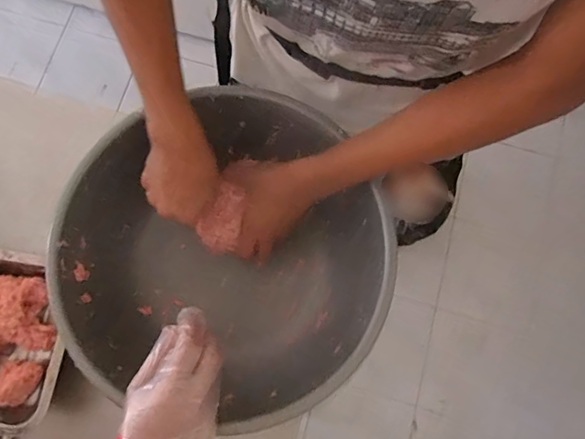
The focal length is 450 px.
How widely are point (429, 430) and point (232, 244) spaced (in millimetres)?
1077

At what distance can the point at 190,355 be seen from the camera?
41.9 centimetres

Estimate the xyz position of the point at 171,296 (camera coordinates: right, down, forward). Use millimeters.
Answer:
(-170, 107, 628)

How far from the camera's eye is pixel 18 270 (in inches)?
23.20

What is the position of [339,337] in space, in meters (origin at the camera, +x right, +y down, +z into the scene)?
(0.061, 0.154, 0.598)

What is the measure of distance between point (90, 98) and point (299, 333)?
4.316 ft

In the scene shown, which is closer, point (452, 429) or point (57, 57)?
point (452, 429)

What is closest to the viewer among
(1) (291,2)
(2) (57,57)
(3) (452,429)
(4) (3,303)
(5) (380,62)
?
(1) (291,2)

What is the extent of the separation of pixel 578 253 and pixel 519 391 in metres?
0.46

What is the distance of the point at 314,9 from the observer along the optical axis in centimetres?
35.7

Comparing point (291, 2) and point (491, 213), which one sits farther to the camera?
point (491, 213)

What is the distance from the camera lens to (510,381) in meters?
1.41

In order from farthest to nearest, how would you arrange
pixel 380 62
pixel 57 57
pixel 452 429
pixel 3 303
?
1. pixel 57 57
2. pixel 452 429
3. pixel 3 303
4. pixel 380 62

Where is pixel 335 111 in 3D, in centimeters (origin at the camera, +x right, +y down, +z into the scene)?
(5.3, -13.1, 54.5)

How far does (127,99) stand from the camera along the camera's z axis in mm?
1568

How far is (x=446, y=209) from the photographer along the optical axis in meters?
1.38

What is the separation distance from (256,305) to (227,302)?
0.04 metres

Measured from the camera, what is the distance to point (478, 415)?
4.513ft

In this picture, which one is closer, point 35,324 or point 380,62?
point 380,62

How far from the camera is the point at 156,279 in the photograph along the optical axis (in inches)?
24.69

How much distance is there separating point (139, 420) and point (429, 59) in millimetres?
402

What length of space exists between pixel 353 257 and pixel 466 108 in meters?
0.29

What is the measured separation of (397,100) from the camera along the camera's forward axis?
50.8 cm
